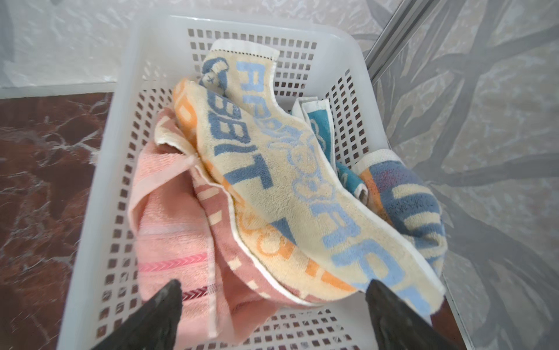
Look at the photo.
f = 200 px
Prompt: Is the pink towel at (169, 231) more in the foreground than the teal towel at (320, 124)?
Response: Yes.

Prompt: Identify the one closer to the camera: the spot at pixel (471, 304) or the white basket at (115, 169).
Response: The white basket at (115, 169).

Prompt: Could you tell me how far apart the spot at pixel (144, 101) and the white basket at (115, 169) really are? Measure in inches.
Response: About 3.0 in.

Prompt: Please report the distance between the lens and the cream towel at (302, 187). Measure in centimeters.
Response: About 18.0 cm.

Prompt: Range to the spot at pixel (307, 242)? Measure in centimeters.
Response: About 15.8 cm.

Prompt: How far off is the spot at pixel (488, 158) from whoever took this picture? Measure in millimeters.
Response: About 259 mm.

